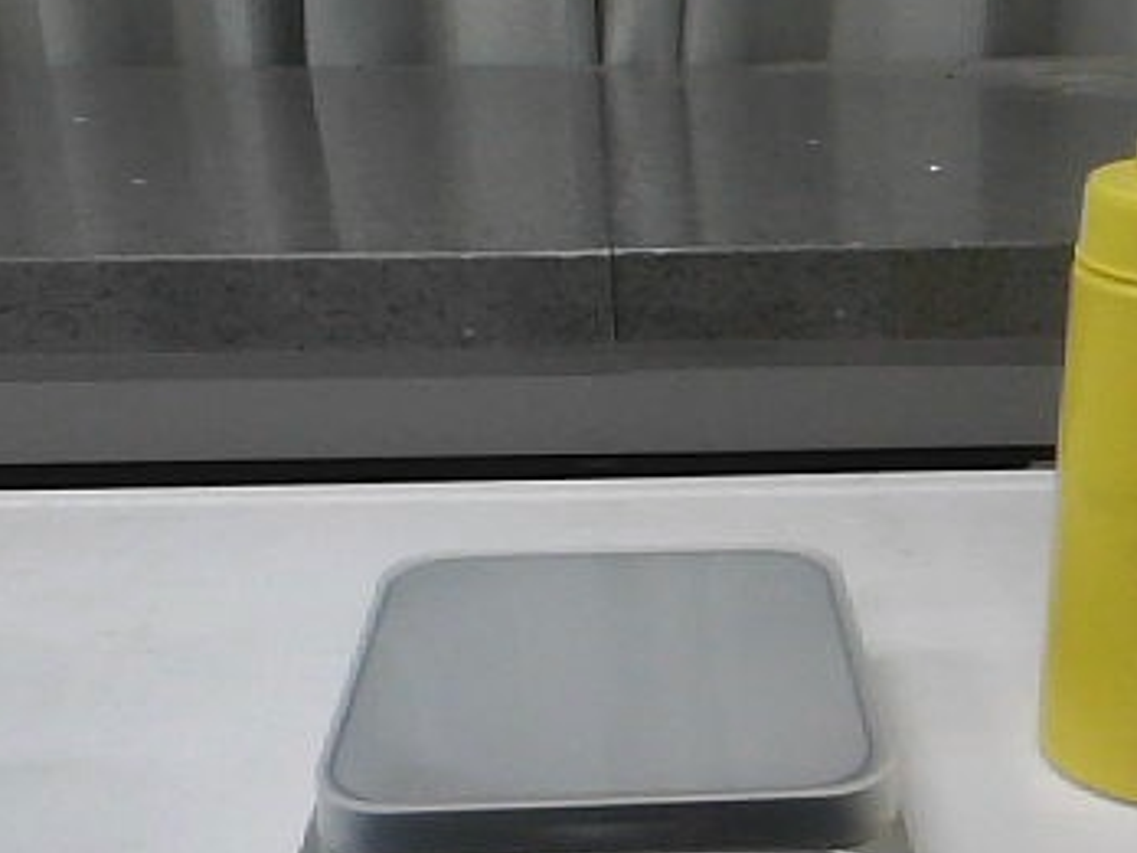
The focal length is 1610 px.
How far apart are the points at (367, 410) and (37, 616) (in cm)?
17.0
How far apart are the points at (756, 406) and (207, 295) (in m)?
0.22
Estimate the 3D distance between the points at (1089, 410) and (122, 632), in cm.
32.5
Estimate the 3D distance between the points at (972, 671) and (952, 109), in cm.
84.4
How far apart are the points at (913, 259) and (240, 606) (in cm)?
28.6
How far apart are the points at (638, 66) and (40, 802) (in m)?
0.90
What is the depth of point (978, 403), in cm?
67.2
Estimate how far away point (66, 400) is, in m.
0.67
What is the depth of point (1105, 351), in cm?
40.0
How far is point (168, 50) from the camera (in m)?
1.27
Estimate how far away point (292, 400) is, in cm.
66.2
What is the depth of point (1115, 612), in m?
0.42
